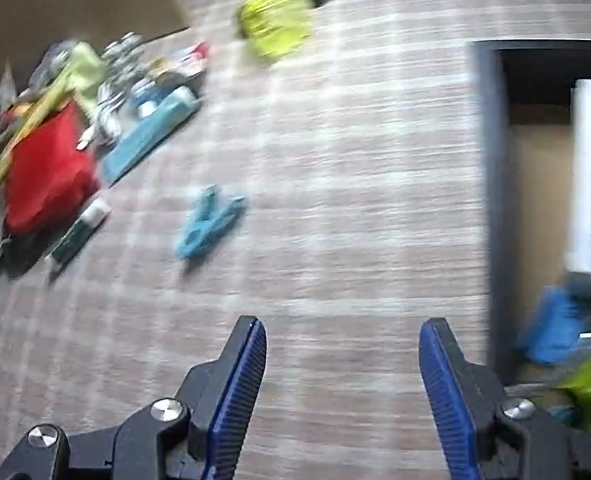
From this vantage point, how far off is point (507,127)?
The camera is 24.7 centimetres from point (507,127).
Out of point (374,305) and point (8,196), which one is the farther away?
I think point (8,196).
What is the true 3D distance from point (507,127) to point (535,164)?
roughly 3.3 centimetres
Point (85,316) and point (502,452): which one is nearer to the camera?
point (502,452)
If I'm looking through this camera, how far away is point (535,164)?
I'd say 23.1 centimetres.
Guess how far point (47,155) is from the lens.
Somewhere near 36.0 centimetres.
